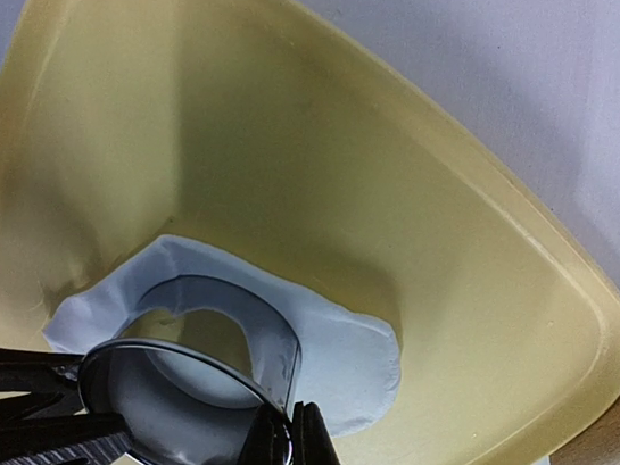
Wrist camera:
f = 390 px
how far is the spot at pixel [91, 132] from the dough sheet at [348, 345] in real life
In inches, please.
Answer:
3.9 inches
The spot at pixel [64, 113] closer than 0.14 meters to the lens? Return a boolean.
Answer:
true
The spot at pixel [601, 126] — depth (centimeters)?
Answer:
8.3 centimeters
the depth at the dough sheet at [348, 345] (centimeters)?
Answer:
10.8 centimeters
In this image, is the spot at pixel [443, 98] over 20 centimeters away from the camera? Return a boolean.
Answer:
false
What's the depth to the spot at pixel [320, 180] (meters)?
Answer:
0.099 meters
